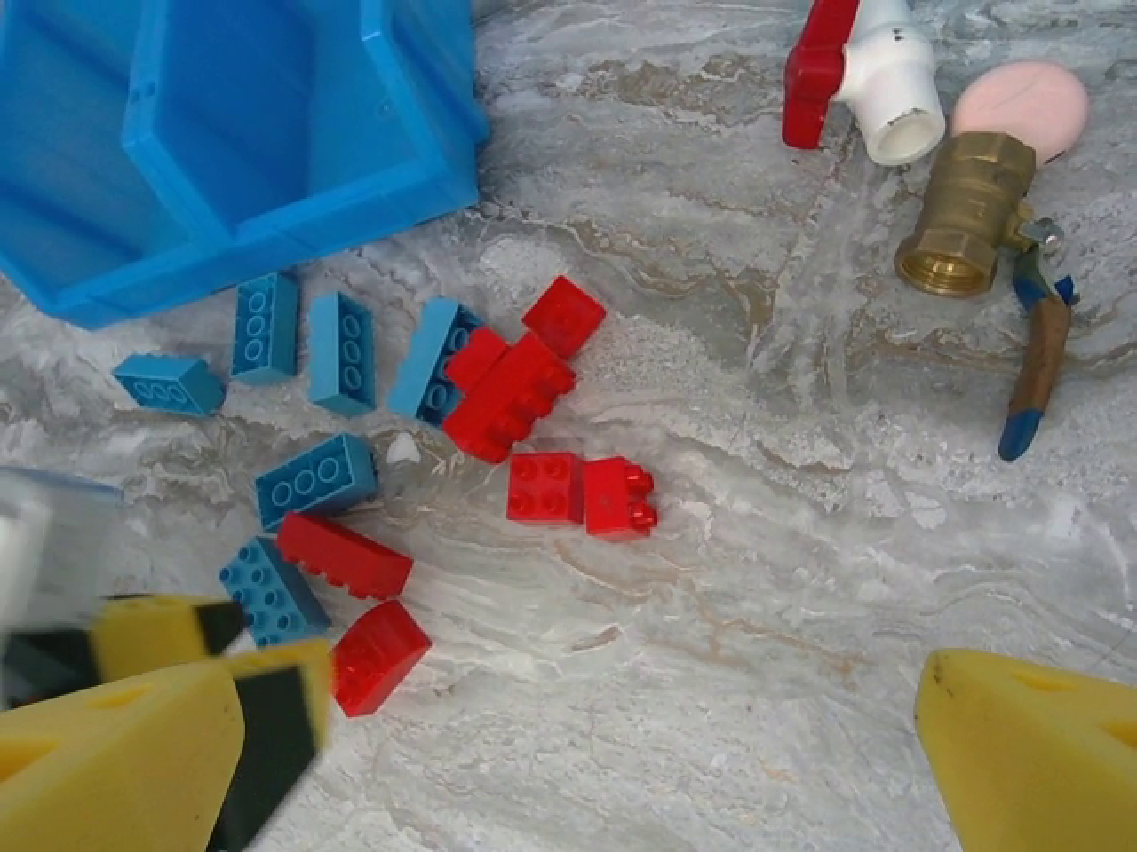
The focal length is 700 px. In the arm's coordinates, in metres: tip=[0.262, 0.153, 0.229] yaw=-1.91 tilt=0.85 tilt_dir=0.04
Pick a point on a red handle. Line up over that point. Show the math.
Red handle: at (814, 73)
Going straight down, the gripper lands at: (784, 672)
Error right in the image ≈ 0.047 m
Error up in the image ≈ 0.247 m
Image right, in the arm's axes = (cos(yaw), sin(yaw)) = (cos(-1.91), sin(-1.91)) = (-0.333, -0.943)
Image up, in the arm's axes = (-sin(yaw), cos(yaw)) = (0.943, -0.333)
Move = error right · image right + error up · image up = 0.047 · (-0.333, -0.943) + 0.247 · (0.943, -0.333) = (0.217, -0.127) m
New position = tip + move = (0.262, 0.153) + (0.217, -0.127) = (0.479, 0.026) m
Distance to move = √(0.217² + (-0.127)²) = 0.251 m
Lined up to begin with (within 0.02 m)? 0.251 ≥ 0.02, so no
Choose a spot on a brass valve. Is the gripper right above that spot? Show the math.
Brass valve: at (967, 215)
Going straight down, the gripper lands at: (784, 672)
Error right in the image ≈ 0.093 m
Error up in the image ≈ 0.166 m
Image right, in the arm's axes = (cos(yaw), sin(yaw)) = (cos(-1.91), sin(-1.91)) = (-0.333, -0.943)
Image up, in the arm's axes = (-sin(yaw), cos(yaw)) = (0.943, -0.333)
Move = error right · image right + error up · image up = 0.093 · (-0.333, -0.943) + 0.166 · (0.943, -0.333) = (0.126, -0.143) m
New position = tip + move = (0.262, 0.153) + (0.126, -0.143) = (0.388, 0.010) m
Distance to move = √(0.126² + (-0.143)²) = 0.191 m
Lined up (within 0.02 m)? 0.191 ≥ 0.02, so no
